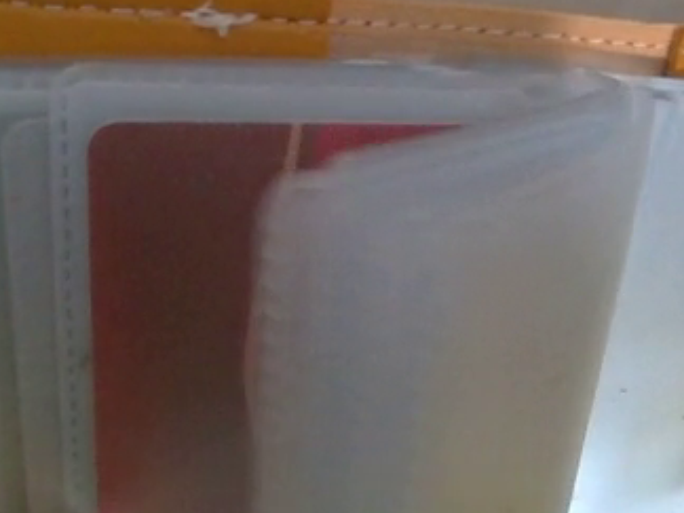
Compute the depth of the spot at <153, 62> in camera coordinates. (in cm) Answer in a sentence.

In camera coordinates, the spot at <153, 62> has a depth of 7.7 cm.

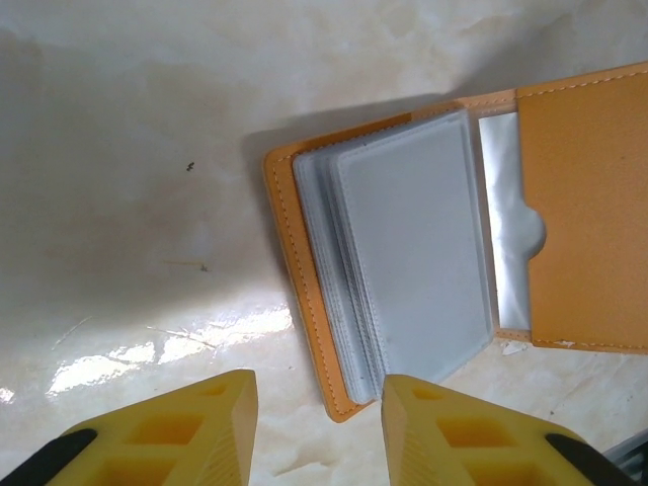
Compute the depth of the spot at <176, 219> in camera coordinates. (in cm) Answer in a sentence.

In camera coordinates, the spot at <176, 219> has a depth of 12.1 cm.

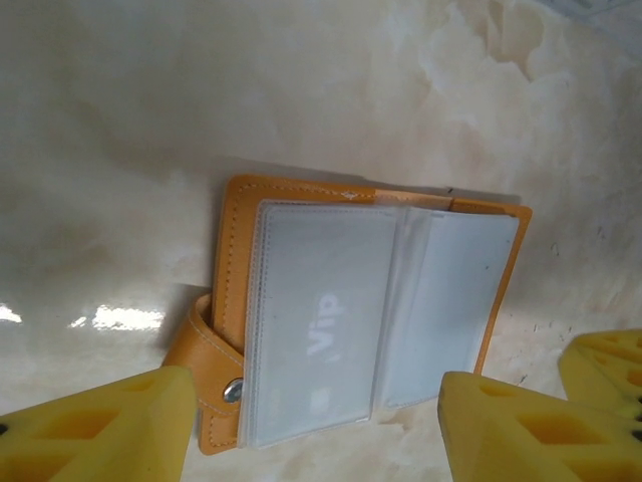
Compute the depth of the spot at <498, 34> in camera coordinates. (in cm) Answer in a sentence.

In camera coordinates, the spot at <498, 34> has a depth of 16.5 cm.

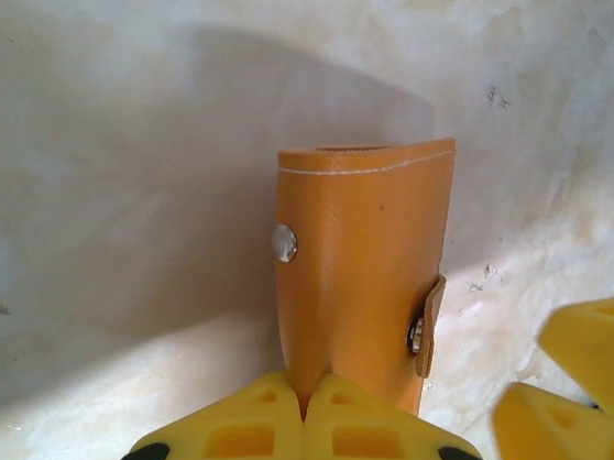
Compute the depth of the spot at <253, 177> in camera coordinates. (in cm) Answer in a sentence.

In camera coordinates, the spot at <253, 177> has a depth of 10.9 cm.

